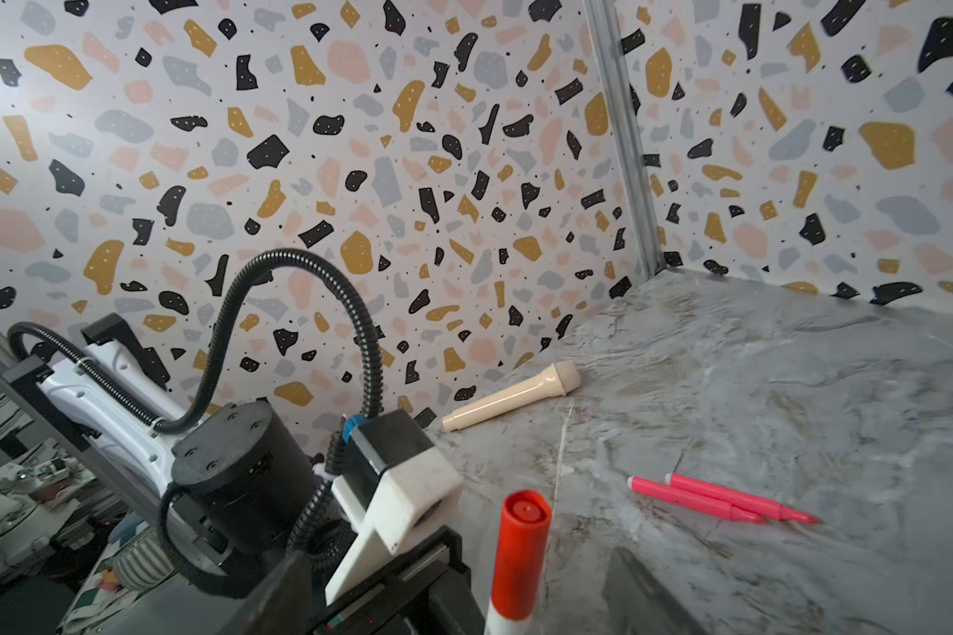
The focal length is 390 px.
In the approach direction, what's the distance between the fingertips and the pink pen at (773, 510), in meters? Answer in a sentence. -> The remaining forward travel before the fingers are even with the pink pen at (773, 510) is 0.198 m.
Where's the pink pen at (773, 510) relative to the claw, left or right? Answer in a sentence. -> To center on the pink pen at (773, 510), the arm must translate right.
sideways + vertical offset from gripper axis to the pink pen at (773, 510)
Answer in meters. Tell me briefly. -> Go 0.284 m right and 0.197 m down.
